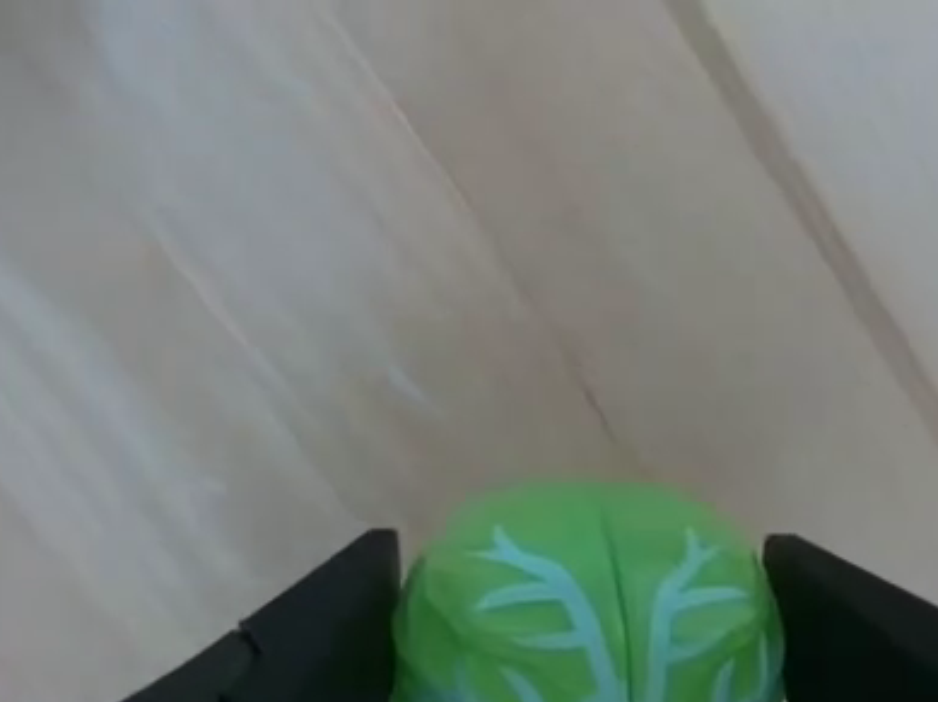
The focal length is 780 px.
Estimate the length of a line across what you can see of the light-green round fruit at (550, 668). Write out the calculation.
Physical span ~ 4.7 cm
Edges: (396, 668), (782, 668)
Span in pixels = 782 - 396 = 386 px
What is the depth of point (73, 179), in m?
0.13
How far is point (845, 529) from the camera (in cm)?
14.4
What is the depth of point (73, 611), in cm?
13.8
